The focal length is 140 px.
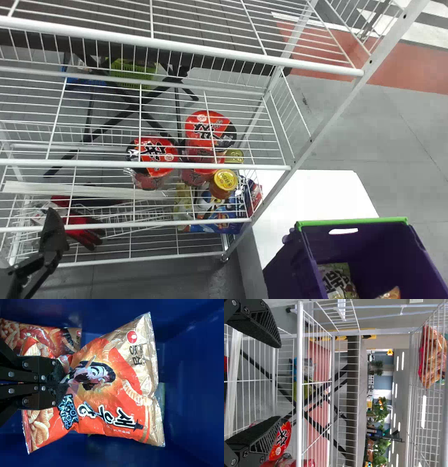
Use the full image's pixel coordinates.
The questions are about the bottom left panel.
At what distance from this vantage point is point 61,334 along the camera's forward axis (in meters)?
0.23

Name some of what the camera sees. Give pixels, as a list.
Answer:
- snack bag [105, 393]

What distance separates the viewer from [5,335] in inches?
8.45

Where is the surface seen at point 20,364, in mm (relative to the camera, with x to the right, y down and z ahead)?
(-75, -14, 109)

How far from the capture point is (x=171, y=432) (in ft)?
0.86

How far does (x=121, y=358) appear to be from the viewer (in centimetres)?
14.0

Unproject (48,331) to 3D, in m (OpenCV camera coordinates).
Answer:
(-0.108, -0.085, 0.228)

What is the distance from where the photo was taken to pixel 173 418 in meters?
0.26

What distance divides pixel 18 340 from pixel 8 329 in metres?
0.02

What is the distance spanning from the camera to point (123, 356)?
0.14 meters

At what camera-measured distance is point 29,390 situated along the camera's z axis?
111 mm

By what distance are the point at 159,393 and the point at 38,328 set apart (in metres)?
0.25

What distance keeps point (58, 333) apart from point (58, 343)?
0.056 feet

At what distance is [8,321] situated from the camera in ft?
0.72
